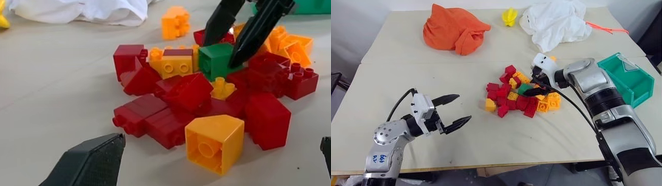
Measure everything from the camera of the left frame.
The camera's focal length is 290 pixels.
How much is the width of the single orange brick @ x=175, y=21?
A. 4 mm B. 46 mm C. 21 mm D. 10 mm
B. 46 mm
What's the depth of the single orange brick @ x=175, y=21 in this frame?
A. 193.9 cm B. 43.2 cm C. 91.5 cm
B. 43.2 cm
